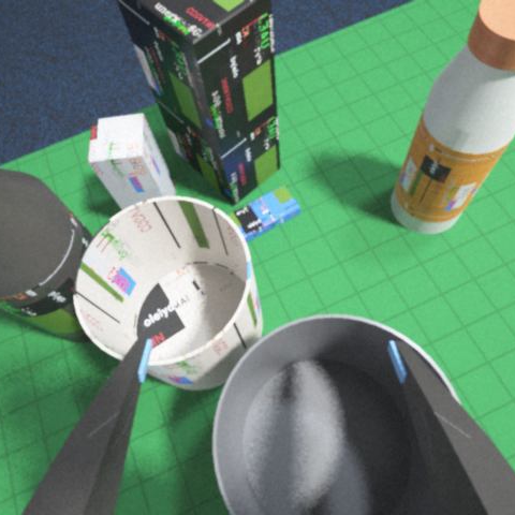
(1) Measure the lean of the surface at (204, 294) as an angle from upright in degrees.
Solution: 90
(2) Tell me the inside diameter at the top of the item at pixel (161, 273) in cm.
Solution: 7
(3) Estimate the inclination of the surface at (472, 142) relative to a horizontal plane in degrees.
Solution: 90
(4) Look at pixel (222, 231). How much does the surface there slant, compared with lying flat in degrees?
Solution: 90
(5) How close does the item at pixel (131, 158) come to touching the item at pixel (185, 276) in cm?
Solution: 4
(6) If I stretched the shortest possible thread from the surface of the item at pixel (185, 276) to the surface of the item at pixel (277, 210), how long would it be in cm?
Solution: 1
